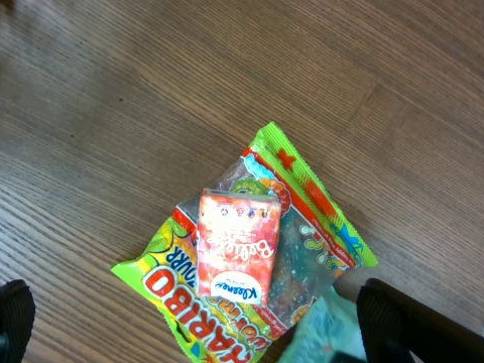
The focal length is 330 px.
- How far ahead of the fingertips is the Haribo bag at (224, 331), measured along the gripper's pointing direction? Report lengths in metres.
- roughly 0.102 m
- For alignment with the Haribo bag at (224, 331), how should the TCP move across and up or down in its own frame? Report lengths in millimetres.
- right 21 mm, then down 139 mm
